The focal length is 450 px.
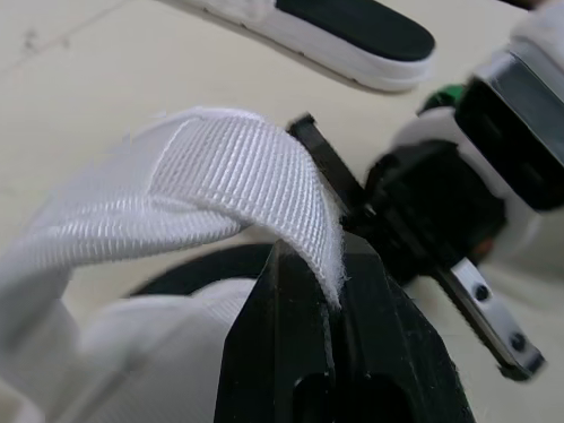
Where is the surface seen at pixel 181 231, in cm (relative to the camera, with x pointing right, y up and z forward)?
(-1.5, -0.3, 6.6)

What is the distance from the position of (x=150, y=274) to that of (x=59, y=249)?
119 mm

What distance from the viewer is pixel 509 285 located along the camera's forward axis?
0.736 feet

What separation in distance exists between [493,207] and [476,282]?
0.03 m

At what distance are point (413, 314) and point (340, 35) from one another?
0.28 m

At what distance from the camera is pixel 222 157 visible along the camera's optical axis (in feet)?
0.24

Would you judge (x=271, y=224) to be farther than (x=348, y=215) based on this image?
No

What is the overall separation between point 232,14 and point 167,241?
1.001 feet

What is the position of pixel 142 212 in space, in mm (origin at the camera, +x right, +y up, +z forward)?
(-21, 0, 67)

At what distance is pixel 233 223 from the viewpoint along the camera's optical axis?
0.219 ft

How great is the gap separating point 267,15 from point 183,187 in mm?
285

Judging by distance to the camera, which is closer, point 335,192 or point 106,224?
point 106,224

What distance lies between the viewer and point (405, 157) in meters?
0.16

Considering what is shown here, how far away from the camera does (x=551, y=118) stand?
104mm

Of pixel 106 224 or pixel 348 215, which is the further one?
pixel 348 215

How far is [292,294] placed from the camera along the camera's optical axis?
69mm

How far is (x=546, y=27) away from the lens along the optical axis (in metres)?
0.10

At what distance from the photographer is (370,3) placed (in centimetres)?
35.4

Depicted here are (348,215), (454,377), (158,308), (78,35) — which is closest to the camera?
(454,377)

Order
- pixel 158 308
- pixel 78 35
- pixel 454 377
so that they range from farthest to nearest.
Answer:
1. pixel 78 35
2. pixel 158 308
3. pixel 454 377

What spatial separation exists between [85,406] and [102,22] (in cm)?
27.8

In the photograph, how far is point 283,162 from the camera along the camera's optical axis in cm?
7.7

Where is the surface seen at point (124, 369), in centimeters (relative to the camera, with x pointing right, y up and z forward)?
(-3.9, -3.9, 11.0)
